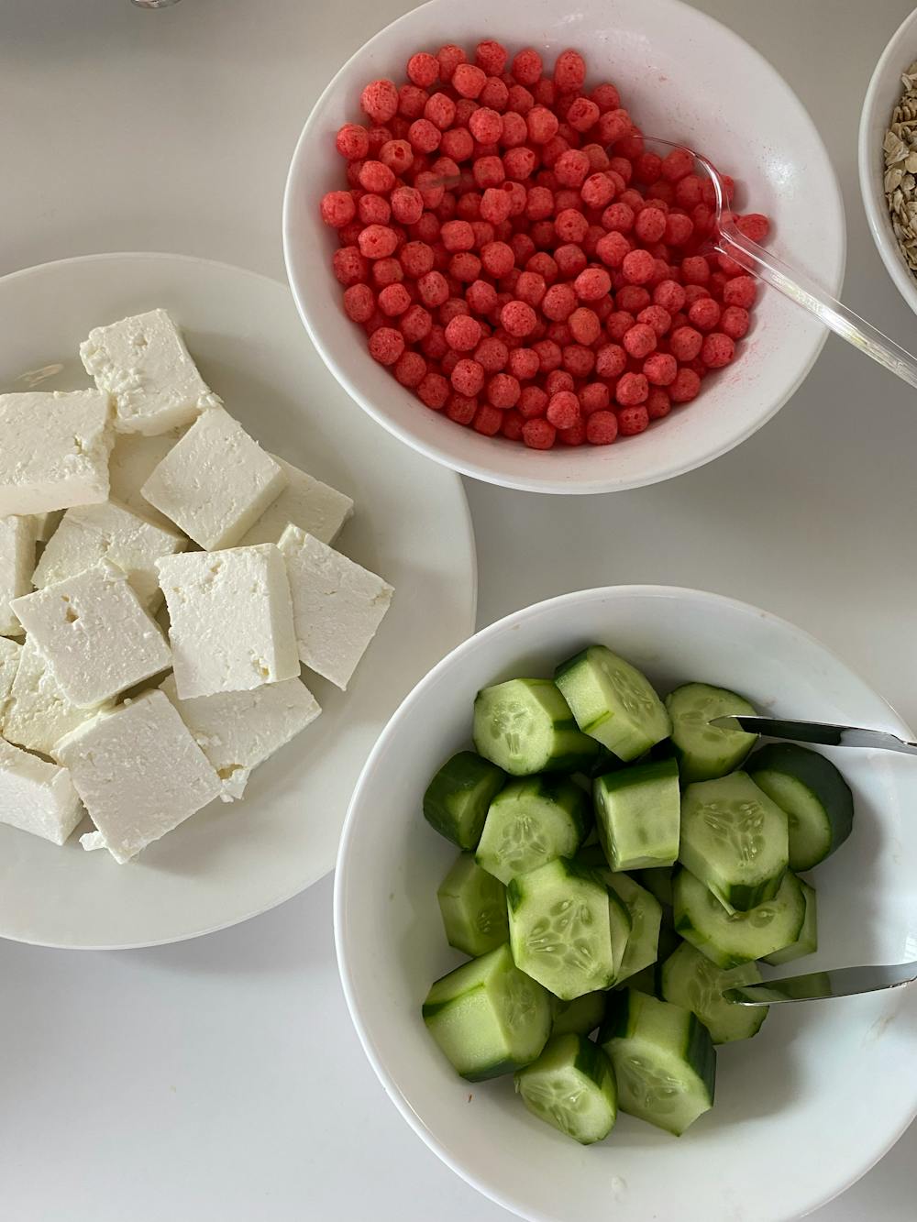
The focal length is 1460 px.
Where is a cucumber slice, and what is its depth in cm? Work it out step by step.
Pixel: (659, 1060)
Endpoints: (623, 989), (691, 1123)
Apparent span = √((691 − 623)² + (1123 − 989)²) = 150 px
True span ≈ 4.8 cm
Distance = focal length × true span / apparent span = 1460 × 4.8 / 150 = 46.7 cm
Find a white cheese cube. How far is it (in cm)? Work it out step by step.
Pixel: (138, 773)
Endpoints: (119, 705), (156, 840)
Apparent span = √((156 − 119)² + (840 − 705)²) = 140 px
True span ≈ 5.0 cm
Distance = focal length × true span / apparent span = 1460 × 5.0 / 140 = 52.1 cm
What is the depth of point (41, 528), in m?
0.543
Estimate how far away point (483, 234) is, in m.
0.514
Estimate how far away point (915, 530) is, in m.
0.560
